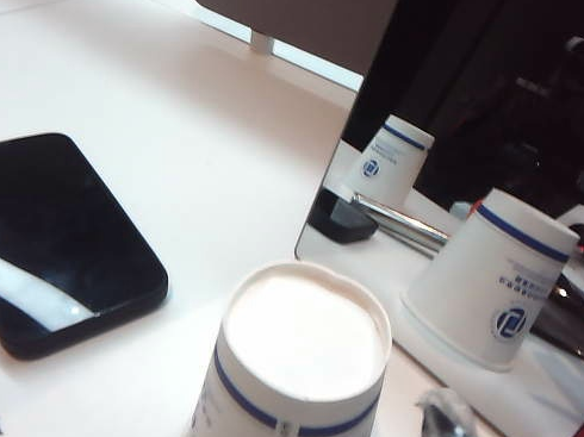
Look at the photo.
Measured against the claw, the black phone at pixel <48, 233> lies left.
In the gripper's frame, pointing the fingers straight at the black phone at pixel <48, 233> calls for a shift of 108 mm left and 82 mm down.
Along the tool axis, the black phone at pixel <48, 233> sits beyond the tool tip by 170 mm.
